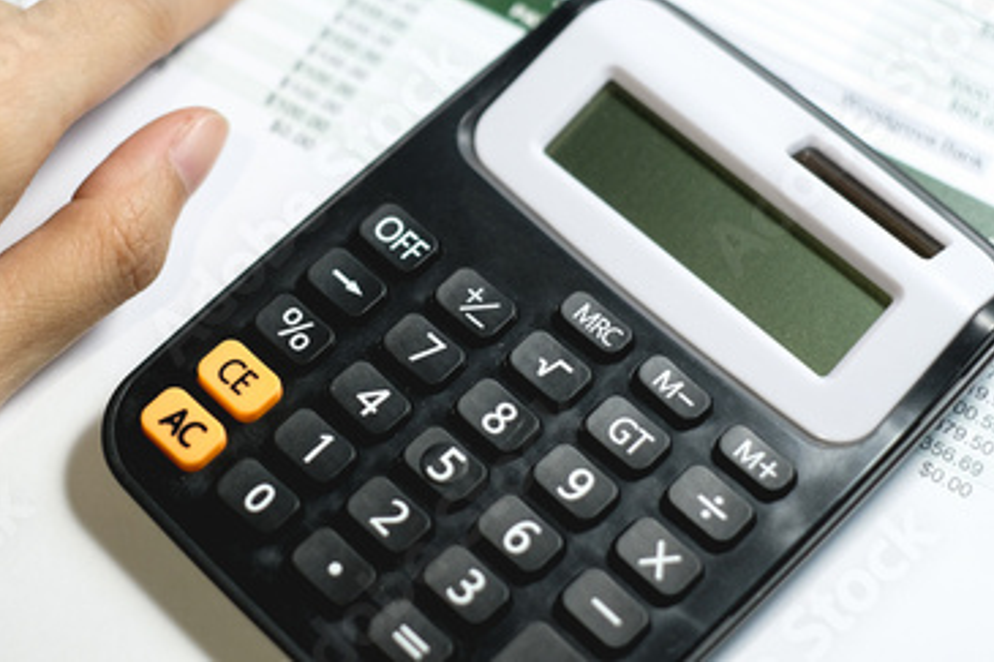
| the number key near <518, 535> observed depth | 0.312 meters |
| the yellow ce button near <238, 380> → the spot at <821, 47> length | 0.125 meters |
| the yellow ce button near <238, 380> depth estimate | 0.326 meters |
